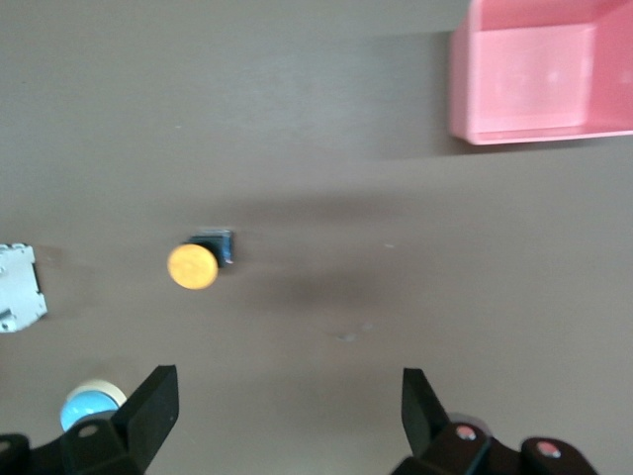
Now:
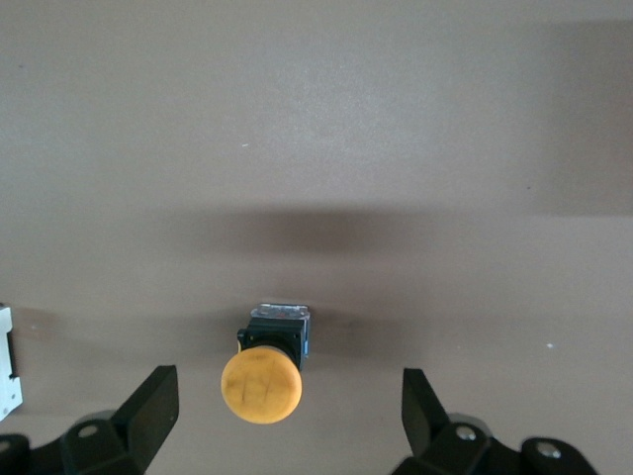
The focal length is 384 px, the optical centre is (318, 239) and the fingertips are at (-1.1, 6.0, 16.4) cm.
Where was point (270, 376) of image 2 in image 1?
[196, 259]
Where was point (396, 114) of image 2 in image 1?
[272, 100]
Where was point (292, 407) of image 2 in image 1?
[213, 277]
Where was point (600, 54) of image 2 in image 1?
[400, 56]
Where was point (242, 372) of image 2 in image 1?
[180, 258]
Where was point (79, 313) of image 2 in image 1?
[79, 246]
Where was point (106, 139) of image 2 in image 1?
[86, 128]
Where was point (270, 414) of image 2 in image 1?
[199, 282]
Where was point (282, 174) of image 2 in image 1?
[204, 144]
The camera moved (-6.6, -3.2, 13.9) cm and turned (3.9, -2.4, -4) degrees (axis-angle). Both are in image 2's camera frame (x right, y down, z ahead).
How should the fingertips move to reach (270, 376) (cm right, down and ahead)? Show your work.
Same point in image 1: (196, 259)
Lens distortion: small
Without the rotation = (196, 259) rotated by (-3.9, 2.4, 4) degrees = (211, 277)
Shift in y = 277 − 376 = -99 px
Pixels from centre = 277 − 239 = 38 px
Depth = (focal length × move down − pixels from centre × move ahead) ÷ shift = (384 × (-3.2) − 38 × 13.9) ÷ (-99) = (-1228.8 − 528.2) ÷ (-99) = -1757 ÷ (-99) = 17.7 cm
Right of the camera = (x − centre x) × depth ÷ focal length = (270 − 318) × 17.7 ÷ 384 = -2.2 cm
Down from the camera = (y − centre y) × depth ÷ focal length = (376 − 239) × 17.7 ÷ 384 = 6.3 cm
From the fingertips = (right, down, depth) − fingertips = (-2.2, 6.3, 17.7) − (-1.1, 6.0, 16.4) = (-1.1, 0.3, 1.3) cm
Between the fingers? maybe
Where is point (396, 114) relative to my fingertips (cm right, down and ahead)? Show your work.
Same point in image 1: (272, 100)
Lens distortion: small
Without the rotation = (272, 100) rotated by (-3.9, 2.4, 4) degrees = (298, 127)
Shift in x = 298 − 396 = -98 px
Pixels from centre = 298 − 318 = -20 px
Depth = (focal length × move right − pixels from centre × move ahead) ÷ shift = (384 × (-6.6) − (-20) × 13.9) ÷ (-98) = (-2534.4 − (-278)) ÷ (-98) = -2256.4 ÷ (-98) = 23.0 cm
Right of the camera = (x − centre x) × depth ÷ focal length = (396 − 318) × 23.0 ÷ 384 = 4.7 cm
Down from the camera = (y − centre y) × depth ÷ focal length = (114 − 239) × 23.0 ÷ 384 = -7.5 cm
From the fingertips = (right, down, depth) − fingertips = (4.7, -7.5, 23.0) − (-1.1, 6.0, 16.4) = (5.8, -13.5, 6.6) cm
Between the fingers? no
